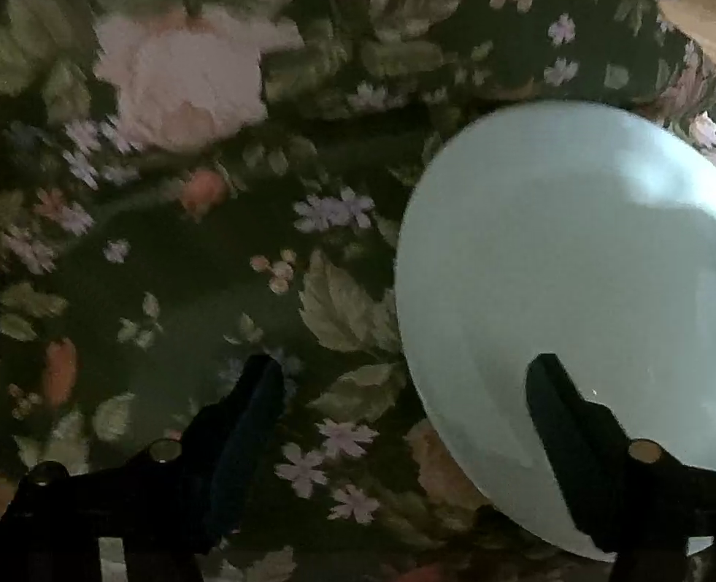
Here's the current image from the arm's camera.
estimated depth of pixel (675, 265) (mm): 153
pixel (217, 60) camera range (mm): 108
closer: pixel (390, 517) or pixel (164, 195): pixel (390, 517)
